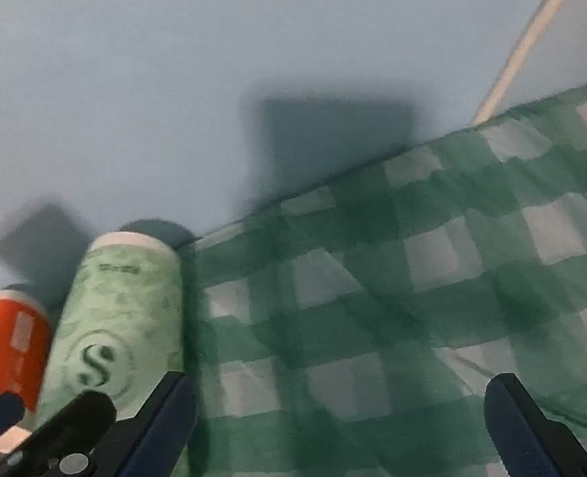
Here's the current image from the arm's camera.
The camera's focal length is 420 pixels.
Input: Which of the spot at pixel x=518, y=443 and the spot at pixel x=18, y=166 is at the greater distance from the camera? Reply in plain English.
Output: The more distant is the spot at pixel x=18, y=166.
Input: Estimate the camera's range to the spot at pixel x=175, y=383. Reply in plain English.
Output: About 10.3 cm.
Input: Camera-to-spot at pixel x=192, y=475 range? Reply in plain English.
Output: I'd estimate 19.2 cm.
